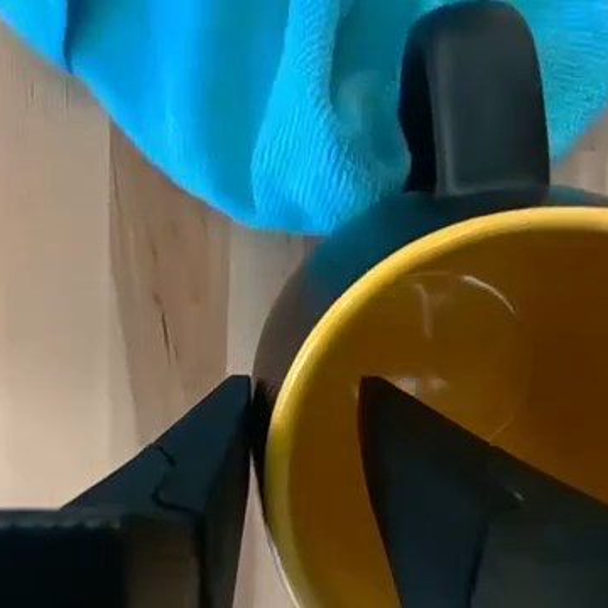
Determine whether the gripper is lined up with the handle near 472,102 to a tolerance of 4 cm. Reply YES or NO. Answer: NO.
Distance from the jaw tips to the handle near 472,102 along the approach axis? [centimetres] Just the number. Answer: 0.5
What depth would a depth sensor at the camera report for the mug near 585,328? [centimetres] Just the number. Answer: 13.0
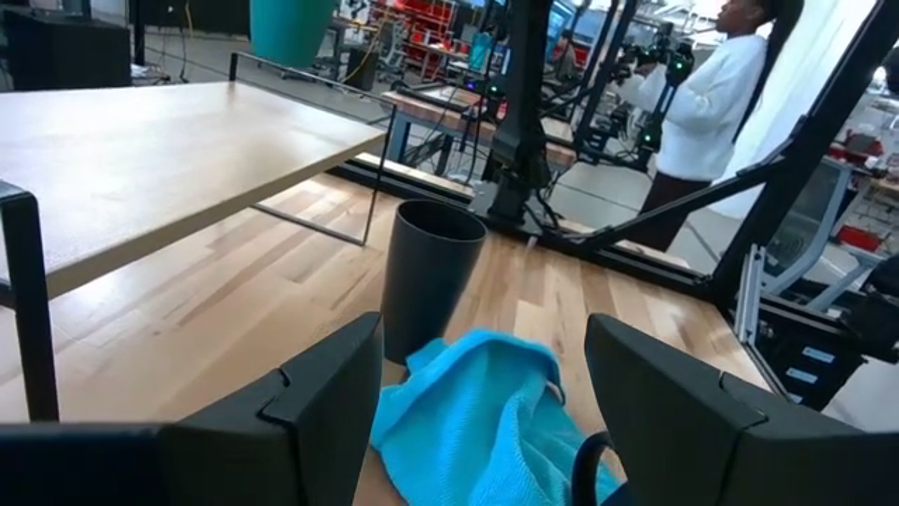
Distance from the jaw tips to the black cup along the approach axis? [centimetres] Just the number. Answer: 24.7
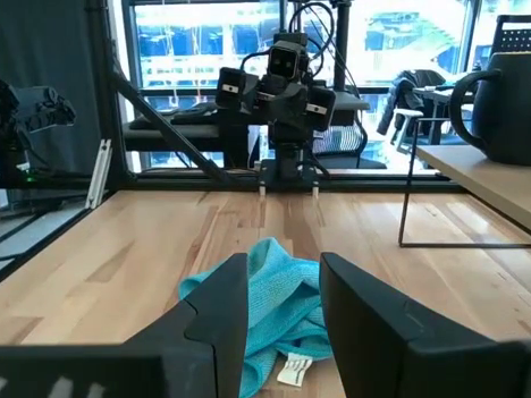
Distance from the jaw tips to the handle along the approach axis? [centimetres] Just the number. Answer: 28.2
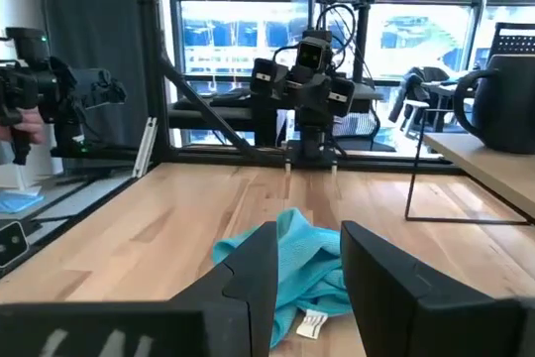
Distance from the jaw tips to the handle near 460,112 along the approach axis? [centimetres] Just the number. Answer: 31.5
